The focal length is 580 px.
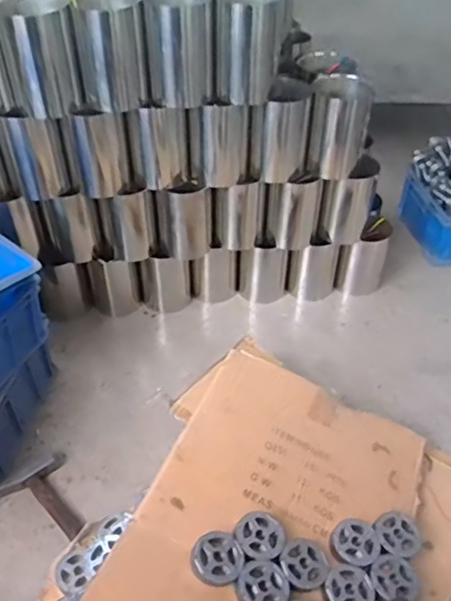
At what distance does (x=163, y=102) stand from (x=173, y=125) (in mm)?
51

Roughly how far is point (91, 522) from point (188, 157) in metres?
0.760

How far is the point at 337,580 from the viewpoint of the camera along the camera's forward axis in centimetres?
83.9

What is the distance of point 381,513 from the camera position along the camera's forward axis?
0.945 meters

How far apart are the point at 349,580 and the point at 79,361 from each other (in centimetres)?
80.9

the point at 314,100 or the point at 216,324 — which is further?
the point at 216,324

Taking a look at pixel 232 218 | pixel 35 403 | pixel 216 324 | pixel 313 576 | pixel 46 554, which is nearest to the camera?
pixel 313 576

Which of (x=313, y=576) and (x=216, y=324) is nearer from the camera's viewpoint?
(x=313, y=576)

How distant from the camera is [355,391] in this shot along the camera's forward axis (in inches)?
49.90

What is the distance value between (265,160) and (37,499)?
2.698 ft

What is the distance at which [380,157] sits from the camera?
220.6cm

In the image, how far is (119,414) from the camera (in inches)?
46.64

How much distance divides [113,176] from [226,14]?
36.6 centimetres

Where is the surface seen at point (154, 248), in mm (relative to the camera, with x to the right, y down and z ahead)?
(-164, -112, 1353)

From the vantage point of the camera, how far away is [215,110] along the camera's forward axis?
3.947 feet

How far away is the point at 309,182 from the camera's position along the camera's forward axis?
1.308 metres

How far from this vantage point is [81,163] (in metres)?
1.212

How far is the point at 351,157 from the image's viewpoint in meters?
1.318

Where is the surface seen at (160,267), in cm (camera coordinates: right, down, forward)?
(-15.4, -7.1, 138.5)

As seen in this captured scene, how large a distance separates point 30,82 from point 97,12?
0.554 feet

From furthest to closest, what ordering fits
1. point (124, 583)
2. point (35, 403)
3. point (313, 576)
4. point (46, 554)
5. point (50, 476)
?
point (35, 403) → point (50, 476) → point (46, 554) → point (313, 576) → point (124, 583)

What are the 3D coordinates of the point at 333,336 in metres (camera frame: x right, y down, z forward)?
(0.259, 0.092, 1.386)
